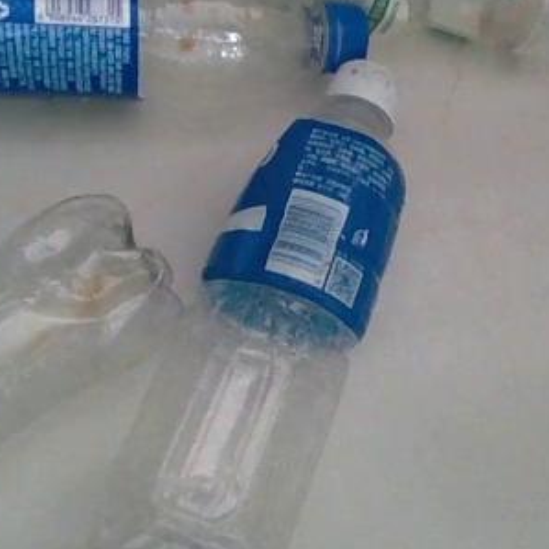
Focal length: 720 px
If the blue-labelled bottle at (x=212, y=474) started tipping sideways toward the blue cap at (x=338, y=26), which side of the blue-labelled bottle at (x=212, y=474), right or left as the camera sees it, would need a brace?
right

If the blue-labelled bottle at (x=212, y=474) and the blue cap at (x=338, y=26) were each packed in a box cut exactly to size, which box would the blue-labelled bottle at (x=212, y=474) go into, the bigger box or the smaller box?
the bigger box

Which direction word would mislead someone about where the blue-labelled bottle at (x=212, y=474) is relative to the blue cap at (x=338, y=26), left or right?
right

